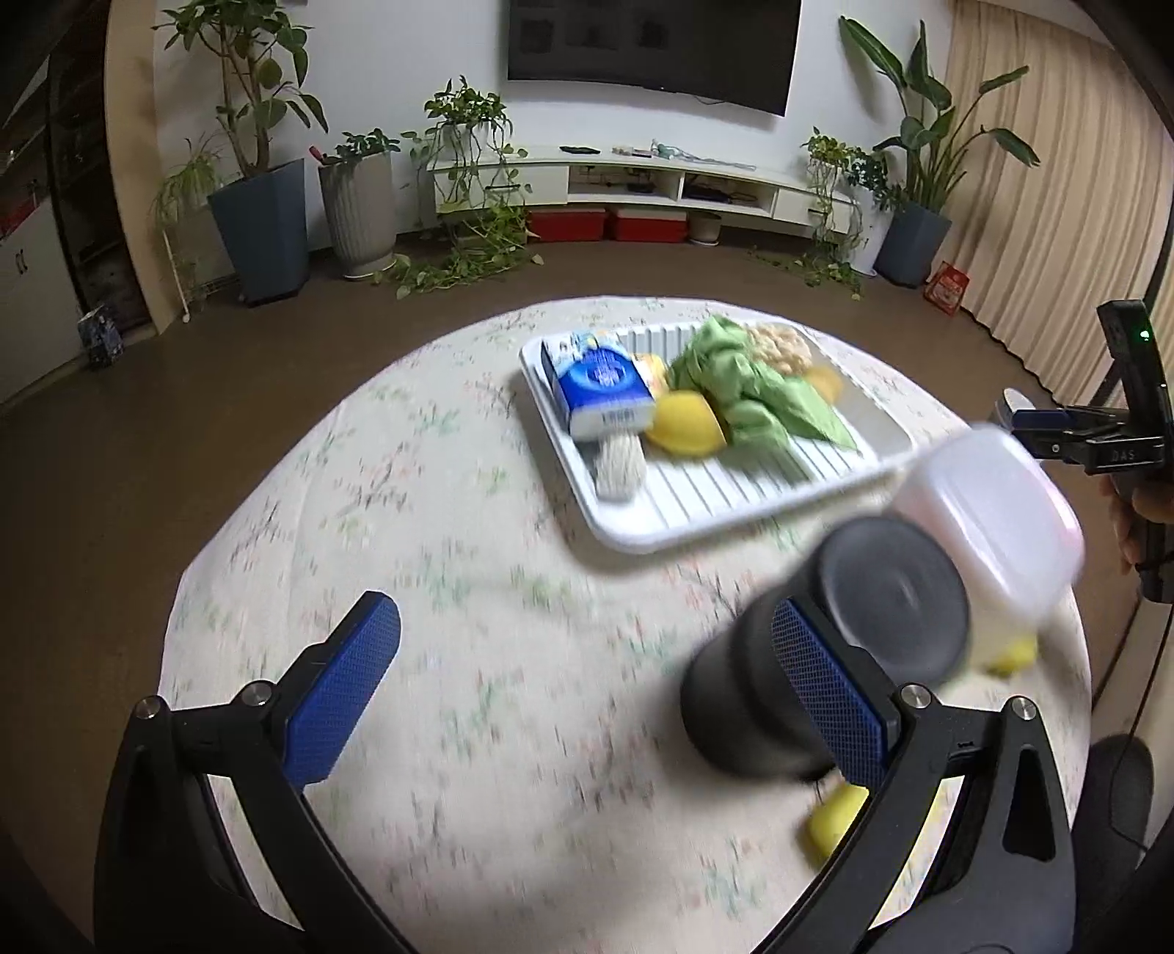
the floral cloth at pixel (x=519, y=793) or the green cloth at pixel (x=768, y=409) nearer camera: The floral cloth.
width across the blue tissue pack: 5.5 centimetres.
viewer distance to the blue tissue pack: 26.0 centimetres.
